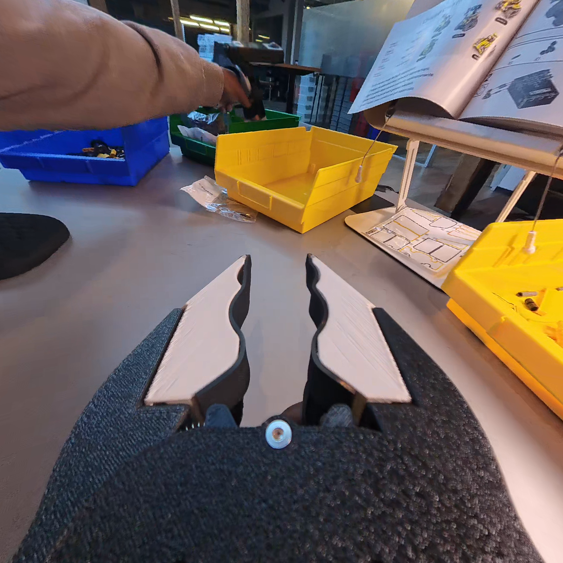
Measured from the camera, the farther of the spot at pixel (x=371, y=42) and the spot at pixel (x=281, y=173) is the spot at pixel (x=371, y=42).
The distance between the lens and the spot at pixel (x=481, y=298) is 22.3 centimetres.
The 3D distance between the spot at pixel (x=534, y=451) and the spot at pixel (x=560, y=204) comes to 197.6 centimetres.
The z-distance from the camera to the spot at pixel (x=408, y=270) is 33.1 centimetres.
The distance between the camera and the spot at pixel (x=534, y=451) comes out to 17.4 centimetres.
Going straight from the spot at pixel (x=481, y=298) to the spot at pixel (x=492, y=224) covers 7.0 centimetres.
